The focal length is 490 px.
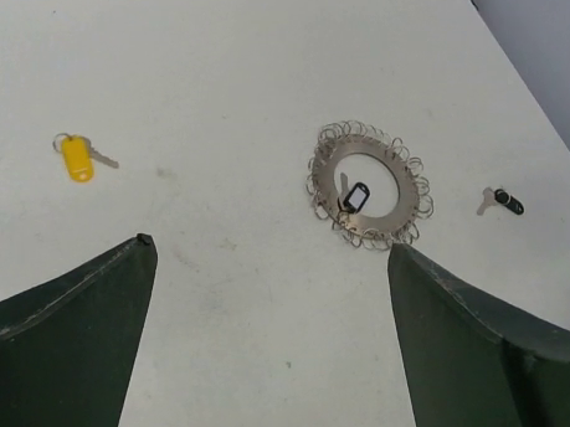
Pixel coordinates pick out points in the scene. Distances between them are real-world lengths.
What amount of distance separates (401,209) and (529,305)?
0.198 meters

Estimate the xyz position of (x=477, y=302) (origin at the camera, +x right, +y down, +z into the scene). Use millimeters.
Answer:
(38, 17, 96)

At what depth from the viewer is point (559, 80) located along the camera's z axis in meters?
0.787

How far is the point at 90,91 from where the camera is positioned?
1.644 ft

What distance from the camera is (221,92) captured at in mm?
562

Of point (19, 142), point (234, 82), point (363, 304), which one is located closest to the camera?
point (19, 142)

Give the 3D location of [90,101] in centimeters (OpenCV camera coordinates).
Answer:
(-20.0, -11.6, 49.7)

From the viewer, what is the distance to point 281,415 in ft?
1.438

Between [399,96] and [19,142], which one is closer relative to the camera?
[19,142]

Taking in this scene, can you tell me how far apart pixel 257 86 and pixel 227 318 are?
0.282 meters

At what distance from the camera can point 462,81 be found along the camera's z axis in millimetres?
732

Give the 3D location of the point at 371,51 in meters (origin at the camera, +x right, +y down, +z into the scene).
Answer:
(0.124, -0.230, 0.685)

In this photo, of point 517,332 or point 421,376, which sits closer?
point 517,332

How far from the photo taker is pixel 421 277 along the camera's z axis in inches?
4.47

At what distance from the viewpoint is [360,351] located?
49.0cm

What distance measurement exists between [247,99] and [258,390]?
12.59 inches

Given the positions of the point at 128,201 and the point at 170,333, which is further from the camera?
the point at 128,201

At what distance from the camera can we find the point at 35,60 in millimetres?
493

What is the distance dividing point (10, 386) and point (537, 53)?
919 millimetres

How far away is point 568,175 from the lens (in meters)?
0.724

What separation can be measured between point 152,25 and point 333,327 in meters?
0.399

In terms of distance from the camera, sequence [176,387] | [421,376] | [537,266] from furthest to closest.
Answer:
[537,266]
[176,387]
[421,376]

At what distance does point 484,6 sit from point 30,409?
97.6 cm
